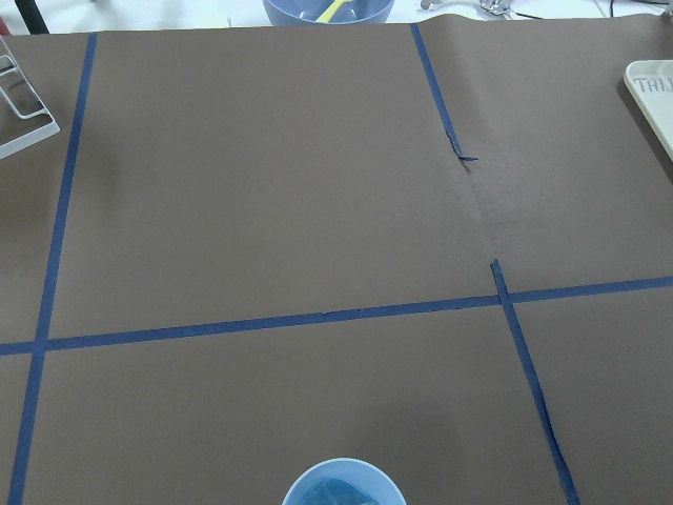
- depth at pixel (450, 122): 0.55 m
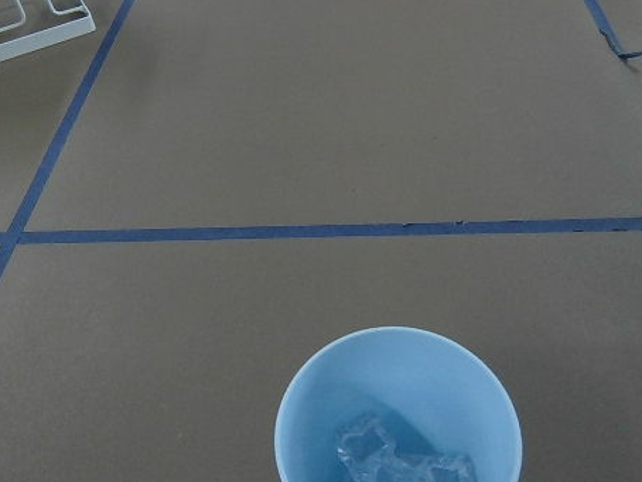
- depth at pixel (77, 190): 0.42 m
